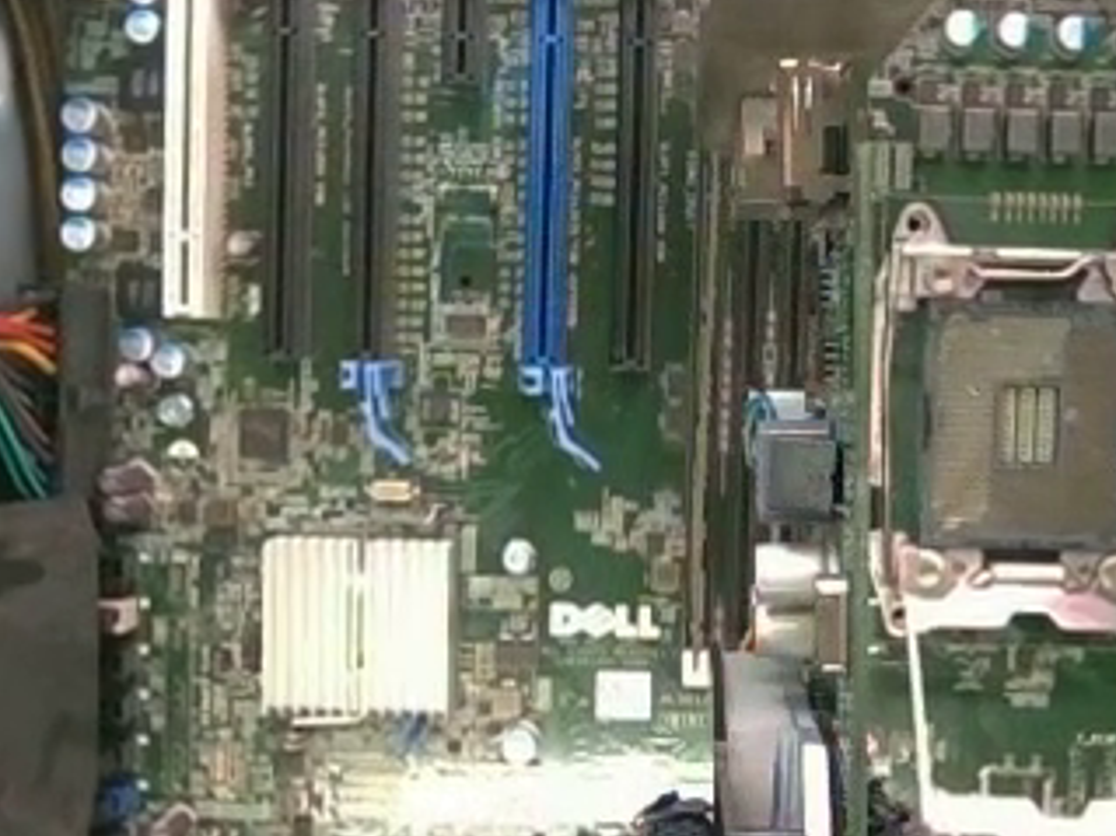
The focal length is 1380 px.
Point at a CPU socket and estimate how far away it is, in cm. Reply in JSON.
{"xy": [1030, 397], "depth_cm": 32.9}
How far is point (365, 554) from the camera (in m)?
0.326
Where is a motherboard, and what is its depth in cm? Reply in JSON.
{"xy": [407, 197], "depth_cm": 32.5}
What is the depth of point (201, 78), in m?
0.313
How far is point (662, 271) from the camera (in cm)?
32.6
